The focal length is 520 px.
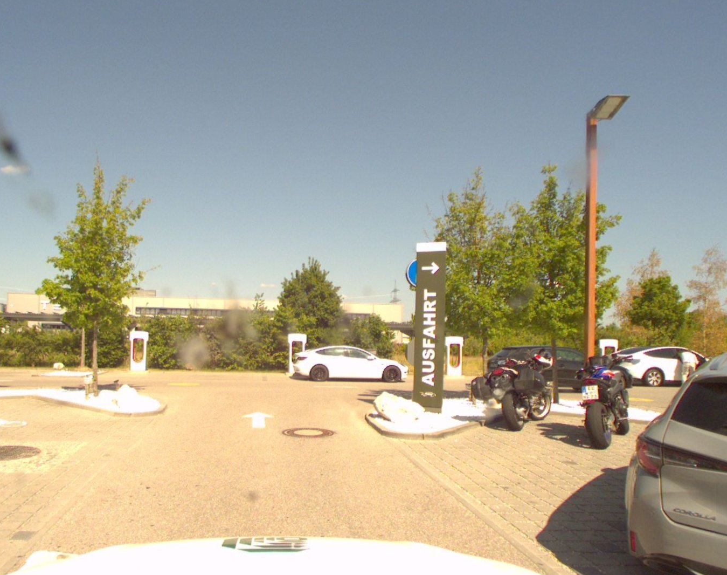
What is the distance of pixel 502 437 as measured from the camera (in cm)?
797

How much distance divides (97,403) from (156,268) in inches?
124

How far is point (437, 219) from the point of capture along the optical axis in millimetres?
12585

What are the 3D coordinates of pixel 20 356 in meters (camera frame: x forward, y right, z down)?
(22.38, -16.54, 3.18)

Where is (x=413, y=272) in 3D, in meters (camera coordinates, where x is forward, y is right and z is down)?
(10.75, 0.88, -0.25)

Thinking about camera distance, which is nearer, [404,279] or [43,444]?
[43,444]

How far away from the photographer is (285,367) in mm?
25389

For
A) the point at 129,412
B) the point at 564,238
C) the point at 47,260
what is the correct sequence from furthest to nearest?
the point at 564,238, the point at 47,260, the point at 129,412

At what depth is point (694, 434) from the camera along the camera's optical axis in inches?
127

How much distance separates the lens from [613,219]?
12.5 m

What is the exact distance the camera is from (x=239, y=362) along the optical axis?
976 inches

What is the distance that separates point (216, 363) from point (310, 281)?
655 cm

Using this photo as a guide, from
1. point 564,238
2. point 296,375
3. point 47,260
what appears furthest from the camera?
point 296,375

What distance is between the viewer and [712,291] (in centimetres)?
4677

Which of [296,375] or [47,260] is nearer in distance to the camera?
[47,260]

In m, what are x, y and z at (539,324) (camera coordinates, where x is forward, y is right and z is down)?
(12.06, 3.58, 0.83)

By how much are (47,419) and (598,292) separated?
36.2 ft

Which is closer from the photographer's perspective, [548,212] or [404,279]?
[404,279]

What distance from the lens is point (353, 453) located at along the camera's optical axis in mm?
6571

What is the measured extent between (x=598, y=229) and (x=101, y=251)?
34.6ft

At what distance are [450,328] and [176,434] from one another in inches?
252

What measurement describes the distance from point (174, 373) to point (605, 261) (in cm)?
1645

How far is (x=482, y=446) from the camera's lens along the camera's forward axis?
7216 millimetres
